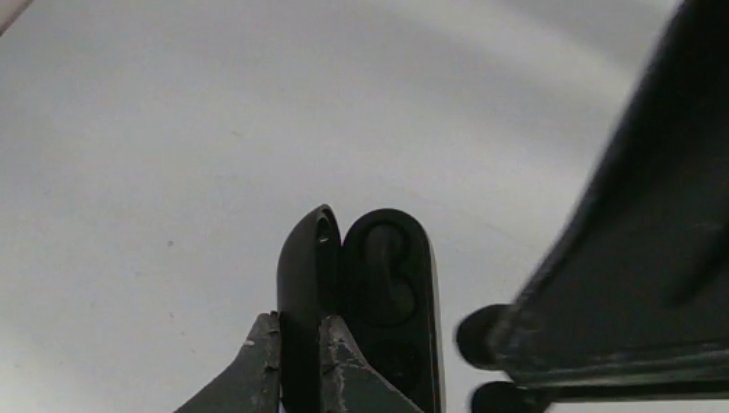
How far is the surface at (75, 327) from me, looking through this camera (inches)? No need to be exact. It's about 17 inches away.
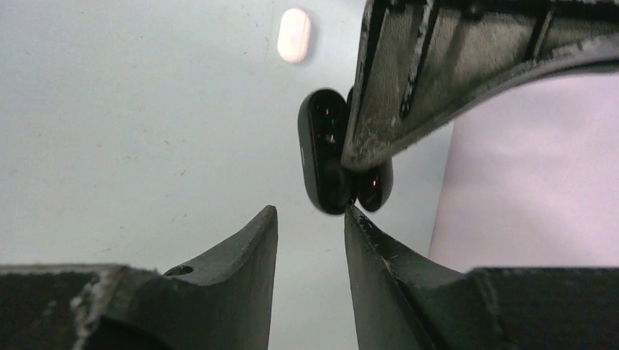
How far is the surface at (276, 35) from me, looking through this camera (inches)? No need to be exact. It's about 16 inches away.
